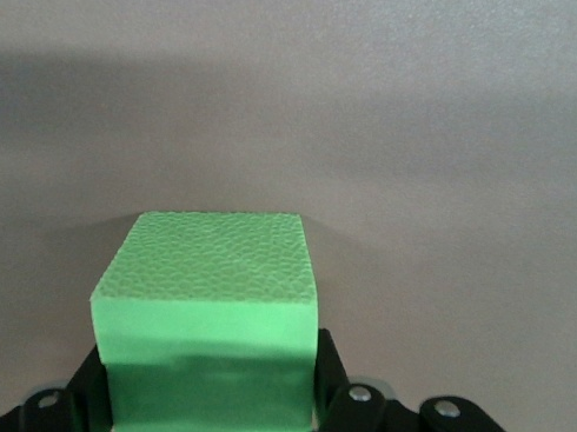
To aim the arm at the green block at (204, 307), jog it 0.1 centimetres to the left and 3.0 centimetres up.
